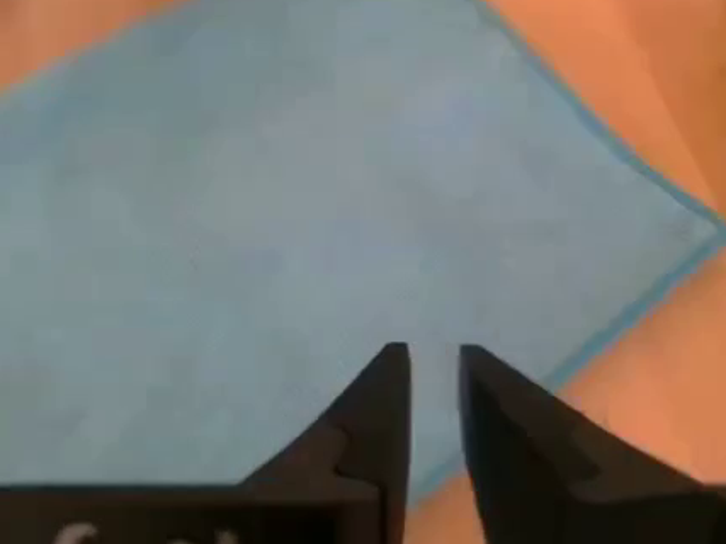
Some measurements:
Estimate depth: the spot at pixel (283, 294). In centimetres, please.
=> That's 18.1 centimetres.
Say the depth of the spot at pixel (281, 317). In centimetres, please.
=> Somewhere near 17.8 centimetres.
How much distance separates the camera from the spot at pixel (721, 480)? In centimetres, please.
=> About 15.6 centimetres.
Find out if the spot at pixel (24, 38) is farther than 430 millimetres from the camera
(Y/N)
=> N
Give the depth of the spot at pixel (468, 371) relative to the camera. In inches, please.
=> I'd say 3.8 inches.
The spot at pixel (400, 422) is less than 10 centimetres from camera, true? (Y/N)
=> Y
